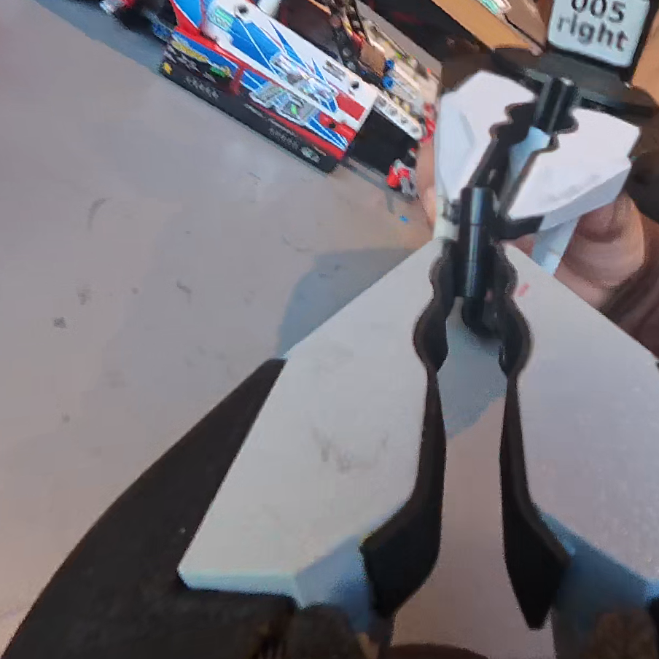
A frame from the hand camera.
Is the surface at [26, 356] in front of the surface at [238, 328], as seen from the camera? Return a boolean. True
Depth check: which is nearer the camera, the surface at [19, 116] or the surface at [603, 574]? surface at [603, 574]
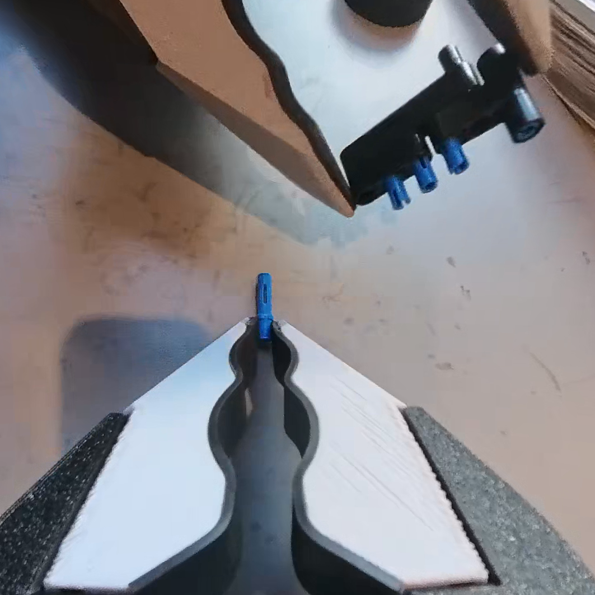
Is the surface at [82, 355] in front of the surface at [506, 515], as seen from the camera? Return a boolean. False
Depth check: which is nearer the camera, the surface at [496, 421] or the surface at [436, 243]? surface at [496, 421]
